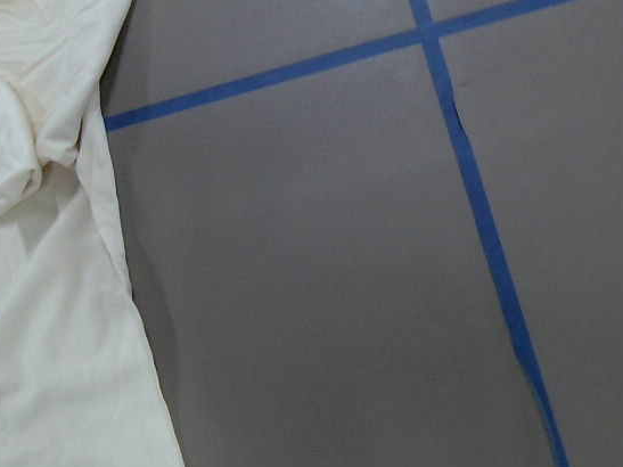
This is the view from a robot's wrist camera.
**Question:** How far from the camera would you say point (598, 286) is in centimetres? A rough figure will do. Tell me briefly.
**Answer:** Point (598, 286) lies at roughly 28cm from the camera.

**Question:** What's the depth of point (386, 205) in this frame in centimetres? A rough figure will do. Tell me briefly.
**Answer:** Seen from the camera, point (386, 205) lies at a depth of 30cm.

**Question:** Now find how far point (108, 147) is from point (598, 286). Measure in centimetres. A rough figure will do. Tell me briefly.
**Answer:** The vector from point (598, 286) to point (108, 147) has a length of 29cm.

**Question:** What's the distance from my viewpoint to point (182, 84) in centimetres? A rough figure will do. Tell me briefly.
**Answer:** From the lens, point (182, 84) is about 33cm away.

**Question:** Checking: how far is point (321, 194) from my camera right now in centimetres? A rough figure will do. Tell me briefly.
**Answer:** Along the camera's viewing axis, point (321, 194) is 31cm out.

